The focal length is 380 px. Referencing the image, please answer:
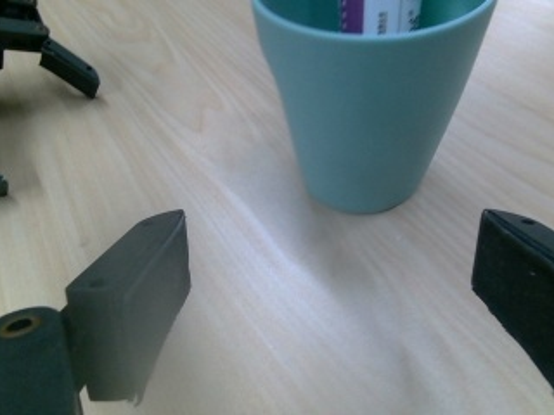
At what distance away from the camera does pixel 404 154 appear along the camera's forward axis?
0.149m

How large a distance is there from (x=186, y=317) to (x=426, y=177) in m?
0.142

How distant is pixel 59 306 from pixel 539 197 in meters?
0.242

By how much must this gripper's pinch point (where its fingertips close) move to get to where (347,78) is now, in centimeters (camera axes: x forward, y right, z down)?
(0.7, 0.8, -5.0)

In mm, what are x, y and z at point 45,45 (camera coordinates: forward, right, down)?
(256, -153, -107)

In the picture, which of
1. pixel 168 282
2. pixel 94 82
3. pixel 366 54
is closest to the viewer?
pixel 168 282

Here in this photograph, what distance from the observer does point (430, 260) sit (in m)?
0.171

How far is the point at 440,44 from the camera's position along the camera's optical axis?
0.109m

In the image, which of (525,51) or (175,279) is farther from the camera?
(525,51)

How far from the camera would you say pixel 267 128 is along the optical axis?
0.238 meters

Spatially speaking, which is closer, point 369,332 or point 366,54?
point 366,54

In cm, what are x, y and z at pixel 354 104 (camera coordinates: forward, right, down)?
(12.6, 2.6, -3.5)

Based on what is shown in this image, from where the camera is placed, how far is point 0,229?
0.219m

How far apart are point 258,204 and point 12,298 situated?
0.130m

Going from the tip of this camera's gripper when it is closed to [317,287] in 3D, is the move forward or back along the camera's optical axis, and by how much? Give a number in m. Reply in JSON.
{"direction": "forward", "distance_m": 0.060}

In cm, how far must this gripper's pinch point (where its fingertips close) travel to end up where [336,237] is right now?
7.5

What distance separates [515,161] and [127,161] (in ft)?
0.742

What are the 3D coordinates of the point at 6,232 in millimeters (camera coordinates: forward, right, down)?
(217, -151, 14)

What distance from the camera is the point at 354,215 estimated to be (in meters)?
0.191

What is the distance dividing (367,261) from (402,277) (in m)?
0.017

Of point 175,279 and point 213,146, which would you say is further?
point 213,146

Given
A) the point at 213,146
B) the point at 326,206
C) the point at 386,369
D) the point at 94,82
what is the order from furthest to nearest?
the point at 94,82 > the point at 213,146 > the point at 326,206 > the point at 386,369

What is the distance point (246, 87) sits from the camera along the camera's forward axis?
0.870 ft

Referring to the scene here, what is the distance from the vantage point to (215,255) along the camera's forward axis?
189 millimetres

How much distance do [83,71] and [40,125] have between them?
0.050 m

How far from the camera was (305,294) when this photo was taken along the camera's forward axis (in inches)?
6.71

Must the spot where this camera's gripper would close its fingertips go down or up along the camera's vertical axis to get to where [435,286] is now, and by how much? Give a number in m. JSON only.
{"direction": "down", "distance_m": 0.027}
